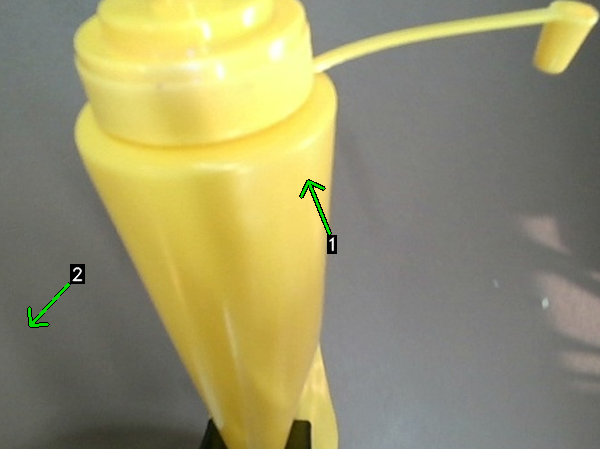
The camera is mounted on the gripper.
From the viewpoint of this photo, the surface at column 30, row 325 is 9.3 in away.
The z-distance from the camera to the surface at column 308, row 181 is 4.0 in.
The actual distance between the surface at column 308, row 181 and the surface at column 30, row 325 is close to 7.6 in.
